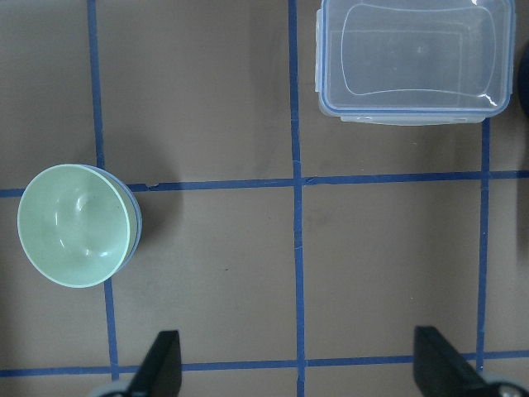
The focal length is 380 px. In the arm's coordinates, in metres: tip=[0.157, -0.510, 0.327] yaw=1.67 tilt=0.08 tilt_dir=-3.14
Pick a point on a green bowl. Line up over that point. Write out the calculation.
Green bowl: at (78, 218)
Spot straight below the gripper: (275, 235)
Gap right in the picture ≈ -0.243 m
Gap up in the picture ≈ 0.029 m
Picture right, in the arm's axes = (cos(yaw), sin(yaw)) = (cos(1.67), sin(1.67)) = (-0.099, 0.995)
Picture up, in the arm's axes = (-sin(yaw), cos(yaw)) = (-0.995, -0.099)
Move = gap right × picture right + gap up × picture up = -0.243 × (-0.099, 0.995) + 0.029 × (-0.995, -0.099) = (-0.005, -0.245) m
New position = tip + move = (0.157, -0.510) + (-0.005, -0.245) = (0.152, -0.755) m
Distance to move = √((-0.005)² + (-0.245)²) = 0.245 m
Lined up before the move (within 0.02 m)? 0.245 ≥ 0.02, so no
